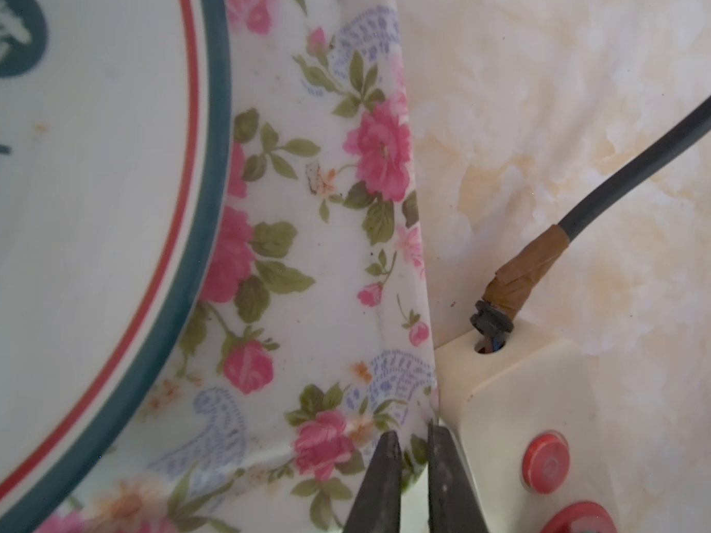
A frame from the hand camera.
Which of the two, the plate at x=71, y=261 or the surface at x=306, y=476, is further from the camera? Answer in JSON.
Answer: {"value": "surface at x=306, y=476"}
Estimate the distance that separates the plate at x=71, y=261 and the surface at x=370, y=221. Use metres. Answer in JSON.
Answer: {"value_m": 0.067}
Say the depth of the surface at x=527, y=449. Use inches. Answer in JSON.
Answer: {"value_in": 3.7}
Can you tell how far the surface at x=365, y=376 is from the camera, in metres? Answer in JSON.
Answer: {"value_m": 0.108}
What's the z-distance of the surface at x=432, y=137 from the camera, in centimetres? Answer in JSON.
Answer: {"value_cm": 11.0}
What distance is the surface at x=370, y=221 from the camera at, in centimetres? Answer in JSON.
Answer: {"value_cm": 10.3}
